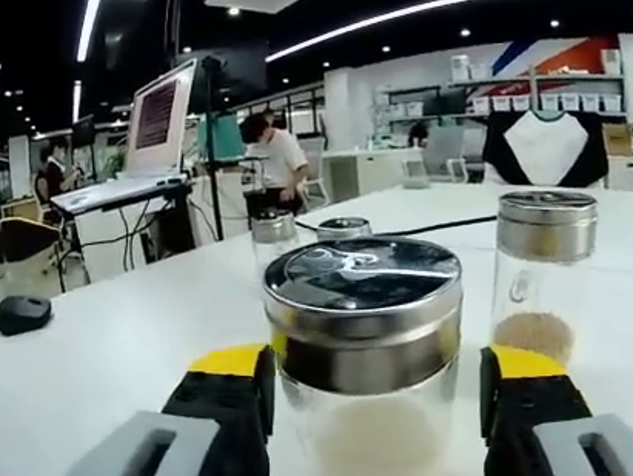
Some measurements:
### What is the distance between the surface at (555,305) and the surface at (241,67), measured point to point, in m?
2.01 m.

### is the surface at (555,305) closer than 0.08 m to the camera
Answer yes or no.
No.

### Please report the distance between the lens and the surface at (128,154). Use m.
0.76 m.

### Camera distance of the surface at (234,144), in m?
1.73 m.

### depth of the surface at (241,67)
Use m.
1.73 m.

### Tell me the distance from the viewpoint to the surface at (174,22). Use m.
0.64 m.

